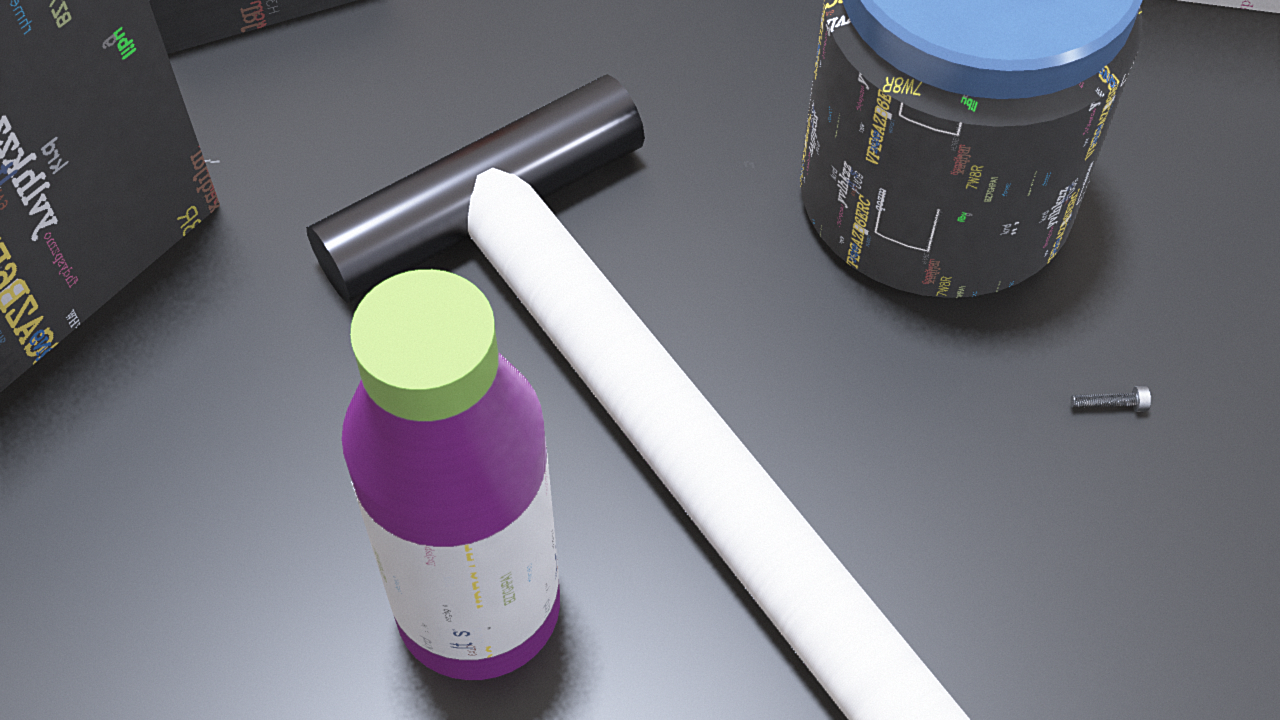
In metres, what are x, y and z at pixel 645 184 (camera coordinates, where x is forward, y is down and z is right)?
(0.541, -0.058, 0.002)

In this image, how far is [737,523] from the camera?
1.469ft

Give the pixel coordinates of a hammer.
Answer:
(632, 377)

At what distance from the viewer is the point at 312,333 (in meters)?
0.51

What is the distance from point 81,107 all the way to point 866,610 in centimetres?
25.7

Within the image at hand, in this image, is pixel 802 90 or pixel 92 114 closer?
pixel 92 114

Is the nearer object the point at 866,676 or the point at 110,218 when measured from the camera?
the point at 866,676

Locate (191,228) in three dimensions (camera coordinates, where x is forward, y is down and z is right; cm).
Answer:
(52.9, -4.3, -14.5)

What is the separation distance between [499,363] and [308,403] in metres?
0.15

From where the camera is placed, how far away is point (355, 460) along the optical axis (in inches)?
14.51

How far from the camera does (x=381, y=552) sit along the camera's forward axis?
1.303 feet

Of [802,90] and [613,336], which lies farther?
[802,90]

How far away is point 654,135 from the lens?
1.811 ft

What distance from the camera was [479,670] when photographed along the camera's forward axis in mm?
443

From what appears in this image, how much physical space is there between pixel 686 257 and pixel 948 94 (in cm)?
11.5

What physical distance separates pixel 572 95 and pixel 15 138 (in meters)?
0.17

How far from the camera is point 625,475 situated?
48.2 centimetres

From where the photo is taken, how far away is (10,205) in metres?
0.46
